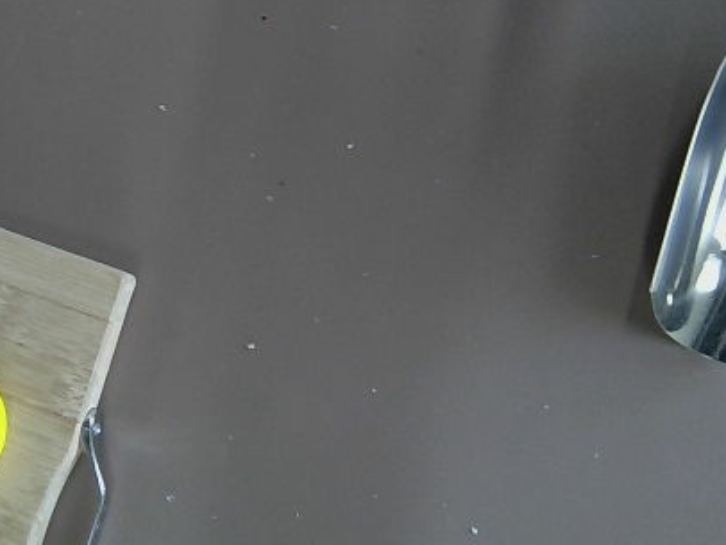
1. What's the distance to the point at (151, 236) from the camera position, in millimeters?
roughly 356 millimeters
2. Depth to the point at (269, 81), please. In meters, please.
roughly 0.351 meters
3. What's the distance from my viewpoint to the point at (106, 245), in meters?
roughly 0.358 meters
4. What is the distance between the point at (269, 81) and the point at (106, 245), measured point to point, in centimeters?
roughly 10.2 centimeters
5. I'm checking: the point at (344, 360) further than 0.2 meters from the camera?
yes
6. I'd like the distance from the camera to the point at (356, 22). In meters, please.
roughly 0.348 meters
